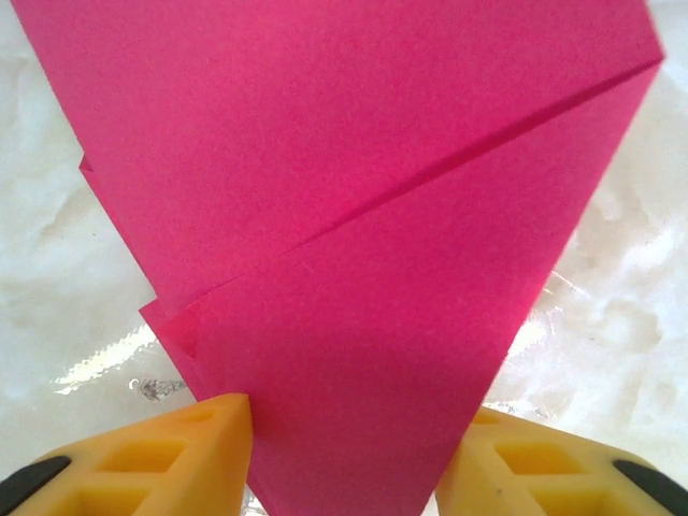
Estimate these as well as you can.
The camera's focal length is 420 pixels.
How far must the end effector travel sideways and vertically to aim directly at the sheet at (x=355, y=214)? Roughly is fine. -> right 2 millimeters, then up 48 millimeters
